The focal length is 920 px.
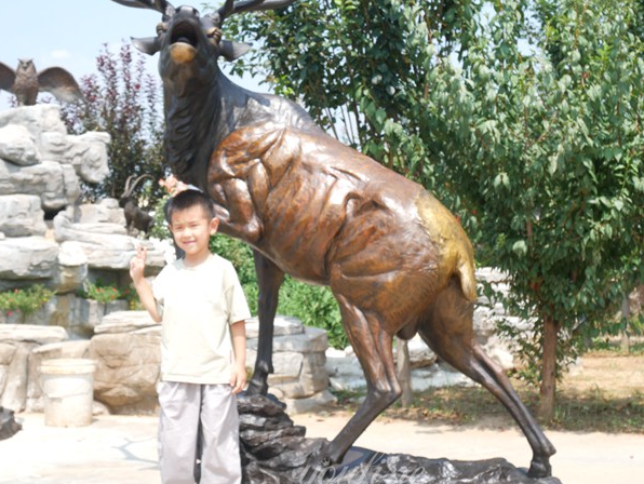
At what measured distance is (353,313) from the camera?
426cm

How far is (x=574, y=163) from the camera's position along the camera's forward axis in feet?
23.7

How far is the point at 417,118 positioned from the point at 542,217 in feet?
4.41

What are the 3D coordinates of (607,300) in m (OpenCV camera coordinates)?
(2.39, 0.49, 7.78)

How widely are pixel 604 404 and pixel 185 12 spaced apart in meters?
6.16

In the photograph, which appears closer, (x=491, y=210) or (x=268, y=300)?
(x=268, y=300)

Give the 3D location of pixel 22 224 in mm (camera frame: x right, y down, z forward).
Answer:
(-4565, -269, 13757)

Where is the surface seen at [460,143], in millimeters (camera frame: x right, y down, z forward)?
(1143, -815, 7574)

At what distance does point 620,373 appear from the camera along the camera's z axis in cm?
1133

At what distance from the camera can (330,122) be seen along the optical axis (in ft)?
28.7

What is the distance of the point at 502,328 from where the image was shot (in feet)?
27.5

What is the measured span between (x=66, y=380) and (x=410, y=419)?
10.2ft

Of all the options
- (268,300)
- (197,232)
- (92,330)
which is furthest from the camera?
(92,330)

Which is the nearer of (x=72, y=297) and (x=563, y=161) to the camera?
(x=563, y=161)

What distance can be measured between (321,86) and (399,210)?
4.50 meters

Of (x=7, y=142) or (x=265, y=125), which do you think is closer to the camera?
(x=265, y=125)

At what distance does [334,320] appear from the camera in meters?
11.8

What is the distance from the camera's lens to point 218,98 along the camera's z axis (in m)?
4.64

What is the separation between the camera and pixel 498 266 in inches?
309

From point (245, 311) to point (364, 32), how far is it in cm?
464

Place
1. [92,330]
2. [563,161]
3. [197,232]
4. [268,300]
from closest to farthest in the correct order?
1. [197,232]
2. [268,300]
3. [563,161]
4. [92,330]

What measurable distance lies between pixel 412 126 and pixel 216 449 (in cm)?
484

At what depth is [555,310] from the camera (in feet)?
25.9
